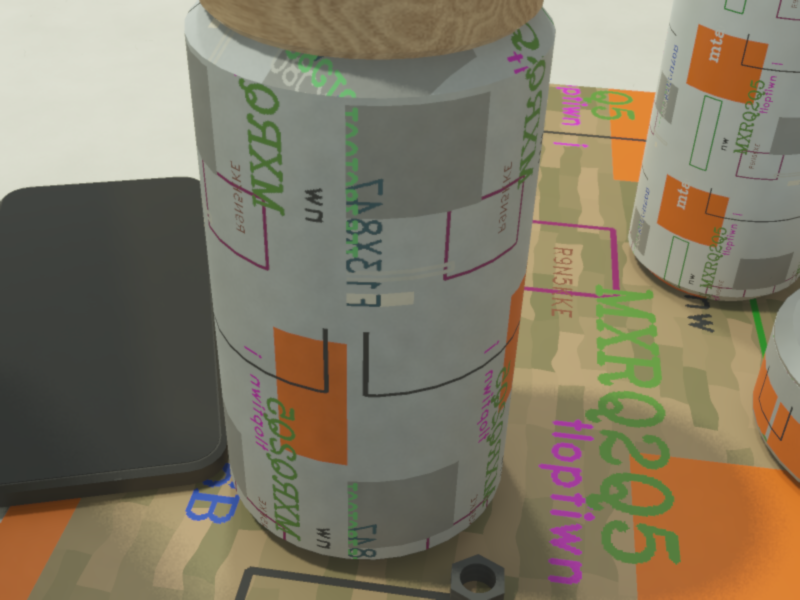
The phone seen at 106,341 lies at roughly 12.2 inches from the camera.
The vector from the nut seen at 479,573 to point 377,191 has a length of 4.4 inches.
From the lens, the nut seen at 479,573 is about 9.8 inches away.
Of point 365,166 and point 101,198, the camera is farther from point 101,198.
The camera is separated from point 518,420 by 11.7 inches.
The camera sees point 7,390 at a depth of 11.4 inches.
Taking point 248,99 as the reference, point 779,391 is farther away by 3.8 inches.
